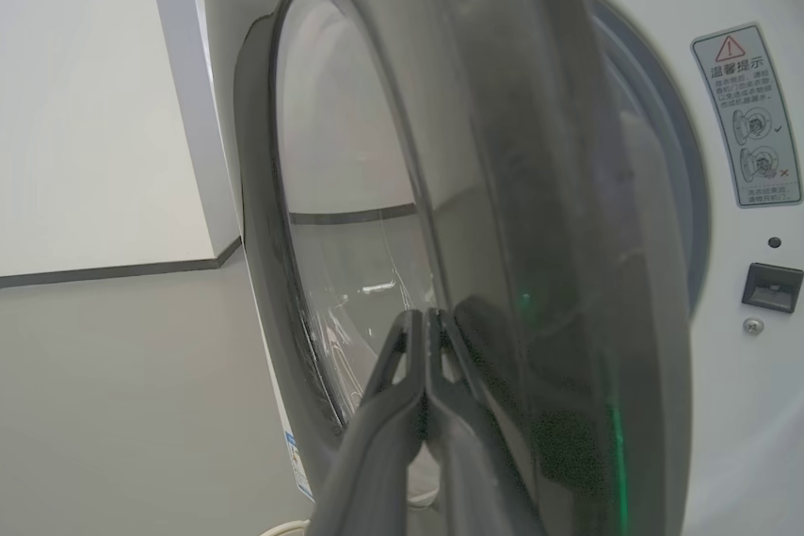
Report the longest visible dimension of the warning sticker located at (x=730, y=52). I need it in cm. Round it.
7 cm

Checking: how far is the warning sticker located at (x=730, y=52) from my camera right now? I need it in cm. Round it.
17 cm

